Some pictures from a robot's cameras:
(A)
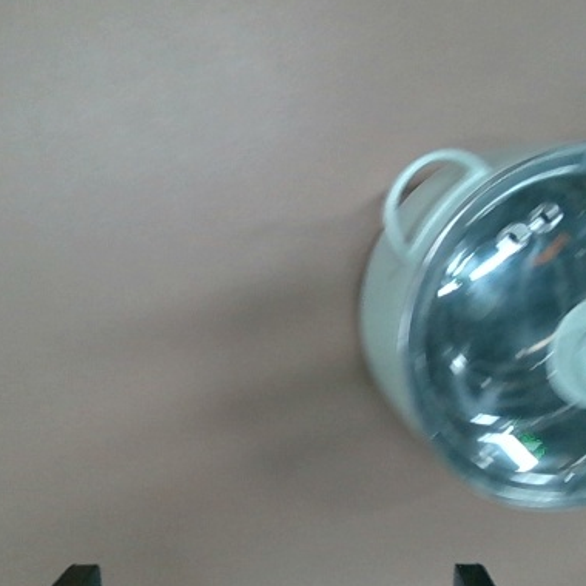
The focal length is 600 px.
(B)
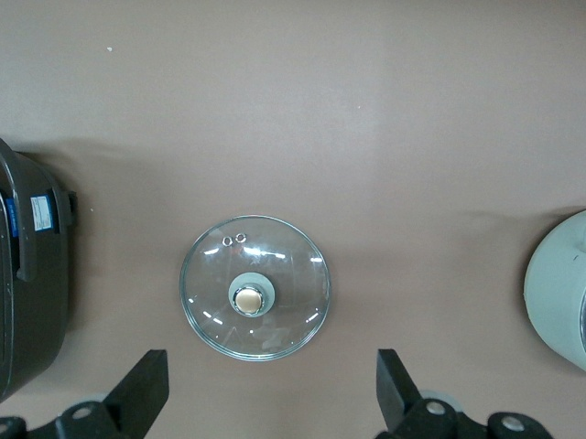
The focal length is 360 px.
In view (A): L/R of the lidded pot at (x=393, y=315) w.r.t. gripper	Right.
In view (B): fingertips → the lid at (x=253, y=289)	34.7 cm.
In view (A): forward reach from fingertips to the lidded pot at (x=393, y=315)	22.6 cm.
